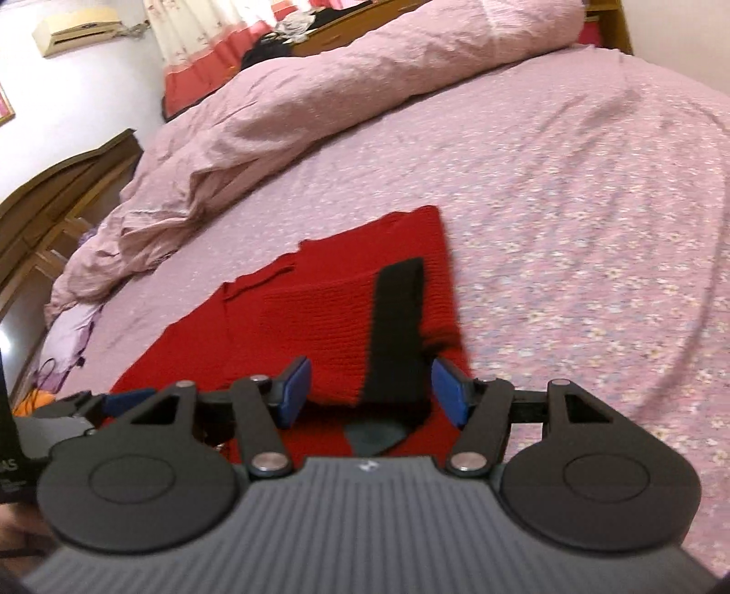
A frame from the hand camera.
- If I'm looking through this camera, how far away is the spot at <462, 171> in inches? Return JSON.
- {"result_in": 14.9}
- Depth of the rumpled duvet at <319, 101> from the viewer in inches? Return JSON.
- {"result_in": 24.4}
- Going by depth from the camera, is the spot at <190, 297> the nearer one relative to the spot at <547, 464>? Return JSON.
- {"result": false}
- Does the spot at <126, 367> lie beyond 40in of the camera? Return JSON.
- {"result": false}
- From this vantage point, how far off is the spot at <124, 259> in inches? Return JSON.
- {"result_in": 30.0}
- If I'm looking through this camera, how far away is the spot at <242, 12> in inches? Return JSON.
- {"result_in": 75.4}
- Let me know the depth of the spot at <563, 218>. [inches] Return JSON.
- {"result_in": 10.2}
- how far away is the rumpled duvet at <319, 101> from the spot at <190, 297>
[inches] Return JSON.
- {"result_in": 18.0}
